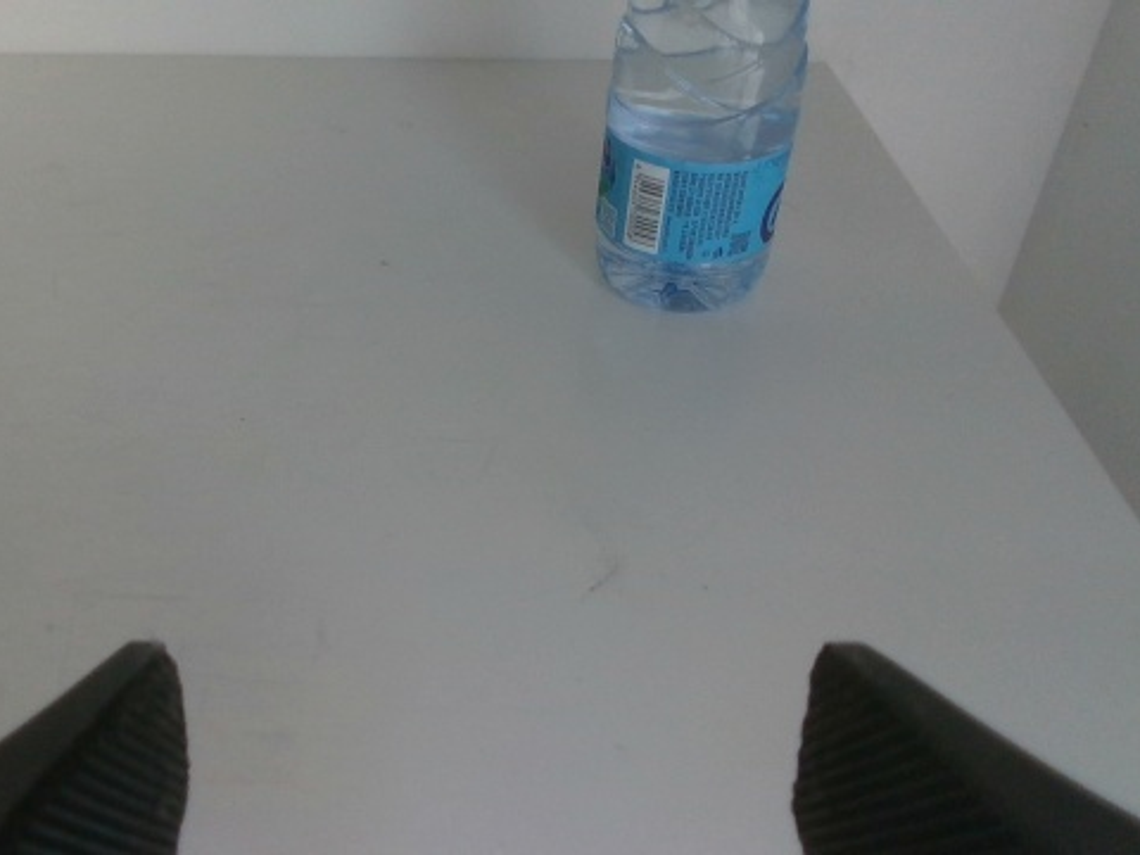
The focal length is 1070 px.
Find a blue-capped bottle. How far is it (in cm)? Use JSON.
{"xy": [708, 79], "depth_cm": 34.4}
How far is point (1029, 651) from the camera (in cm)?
27.8
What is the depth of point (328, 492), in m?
0.322
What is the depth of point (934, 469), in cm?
33.3
